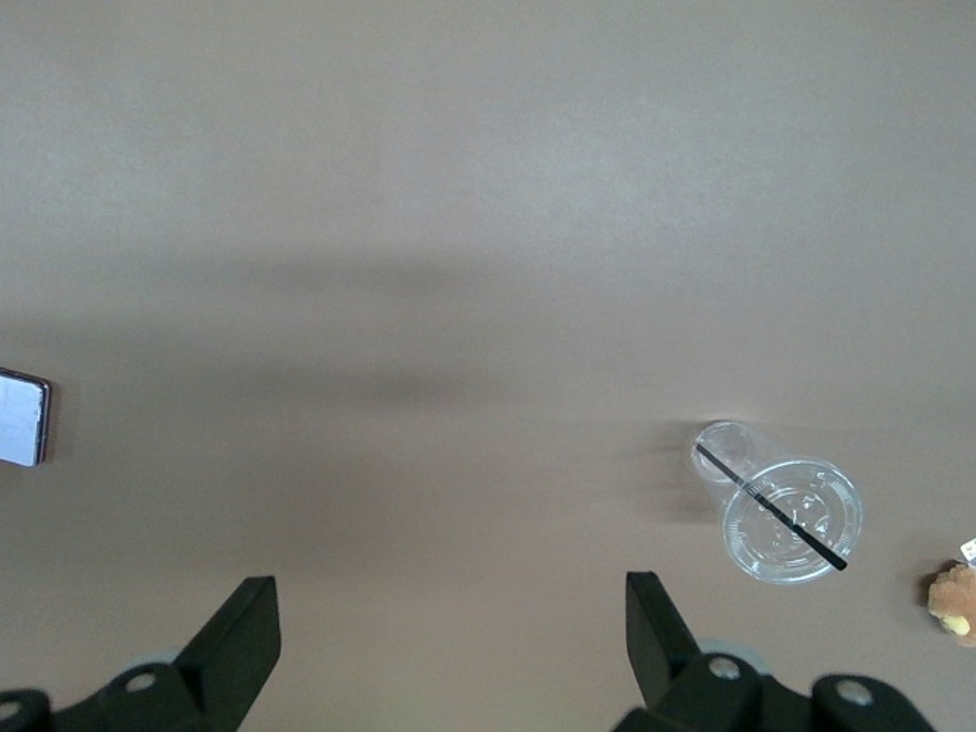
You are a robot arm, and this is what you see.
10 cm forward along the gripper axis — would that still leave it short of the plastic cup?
Yes.
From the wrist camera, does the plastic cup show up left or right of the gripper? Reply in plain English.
Looks like right.
